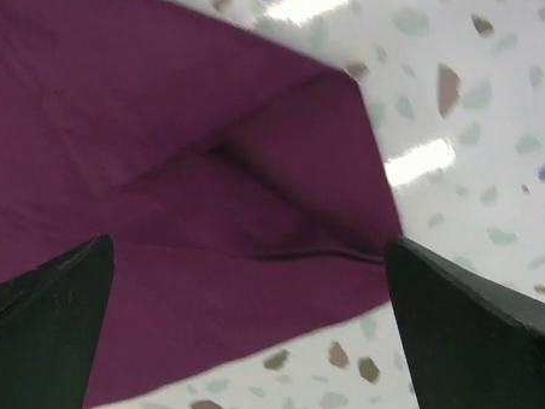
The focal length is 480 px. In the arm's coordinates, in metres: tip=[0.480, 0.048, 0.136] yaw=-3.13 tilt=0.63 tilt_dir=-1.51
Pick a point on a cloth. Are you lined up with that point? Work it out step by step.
Cloth: at (35, 120)
Where the gripper would land if lowered straight down: (258, 169)
Error right in the picture ≈ -0.115 m
Error up in the picture ≈ 0.029 m
Picture right, in the arm's axes = (cos(yaw), sin(yaw)) = (cos(-3.13), sin(-3.13)) = (-1.000, -0.012)
Picture up, in the arm's axes = (-sin(yaw), cos(yaw)) = (0.012, -1.000)
Move = error right × picture right + error up × picture up = -0.115 × (-1.000, -0.012) + 0.029 × (0.012, -1.000) = (0.115, -0.028) m
Target = tip + move = (0.480, 0.048) + (0.115, -0.028) = (0.595, 0.020) m
Length of the move = √(0.115² + (-0.028)²) = 0.118 m
Lined up (within 0.02 m)? 0.118 ≥ 0.02, so no
